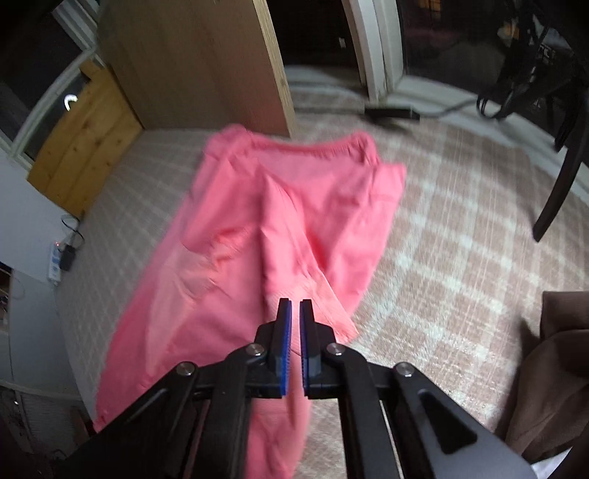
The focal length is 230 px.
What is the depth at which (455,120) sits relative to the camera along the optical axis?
0.192 m

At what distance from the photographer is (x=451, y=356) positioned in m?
0.125

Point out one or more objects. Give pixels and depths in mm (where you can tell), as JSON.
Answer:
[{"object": "shirt", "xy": [294, 220], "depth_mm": 196}, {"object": "wooden board", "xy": [206, 66], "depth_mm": 210}, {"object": "chair leg", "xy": [559, 184]}]

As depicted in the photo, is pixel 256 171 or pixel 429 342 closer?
pixel 429 342

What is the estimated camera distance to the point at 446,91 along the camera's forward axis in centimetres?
19.9

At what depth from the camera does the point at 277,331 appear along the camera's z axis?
0.295 ft

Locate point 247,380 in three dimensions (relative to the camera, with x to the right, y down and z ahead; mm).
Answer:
(-15, 44, 65)

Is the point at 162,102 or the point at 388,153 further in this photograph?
the point at 162,102

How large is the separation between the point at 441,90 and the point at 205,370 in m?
0.370

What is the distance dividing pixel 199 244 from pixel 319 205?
0.127 metres

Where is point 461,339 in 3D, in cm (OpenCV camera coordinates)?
(12.7, 7.0, 12.7)

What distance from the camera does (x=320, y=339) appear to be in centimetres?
8.7

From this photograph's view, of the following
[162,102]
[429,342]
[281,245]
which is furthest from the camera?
[162,102]

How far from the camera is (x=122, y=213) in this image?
35.2 centimetres

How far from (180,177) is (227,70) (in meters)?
0.179

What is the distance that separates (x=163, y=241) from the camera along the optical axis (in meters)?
0.257

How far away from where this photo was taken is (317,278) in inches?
6.84

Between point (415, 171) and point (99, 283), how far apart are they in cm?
51.1
